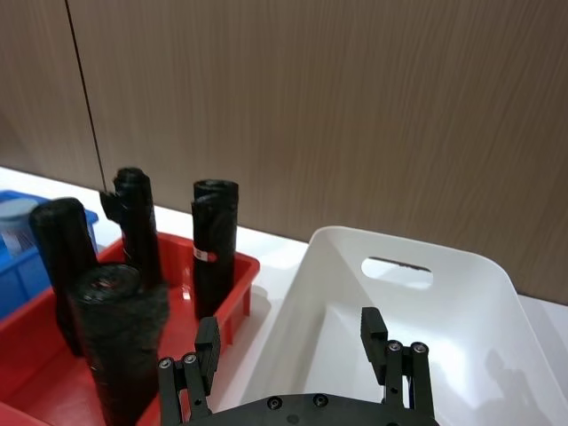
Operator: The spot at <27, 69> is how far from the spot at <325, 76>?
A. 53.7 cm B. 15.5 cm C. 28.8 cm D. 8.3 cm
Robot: A.
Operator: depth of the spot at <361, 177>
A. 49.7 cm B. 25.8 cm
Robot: A.
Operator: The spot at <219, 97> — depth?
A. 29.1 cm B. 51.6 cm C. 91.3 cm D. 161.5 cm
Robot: B.
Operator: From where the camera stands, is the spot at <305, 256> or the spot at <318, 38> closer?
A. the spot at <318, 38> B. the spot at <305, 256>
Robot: B.
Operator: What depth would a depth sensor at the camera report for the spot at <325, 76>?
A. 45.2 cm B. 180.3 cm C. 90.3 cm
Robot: A.
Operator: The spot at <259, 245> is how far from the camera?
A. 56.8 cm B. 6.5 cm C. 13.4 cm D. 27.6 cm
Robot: A.
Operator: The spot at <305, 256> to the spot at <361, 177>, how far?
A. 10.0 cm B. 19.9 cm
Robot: B.
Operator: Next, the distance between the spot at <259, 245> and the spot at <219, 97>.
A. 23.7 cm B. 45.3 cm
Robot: A.
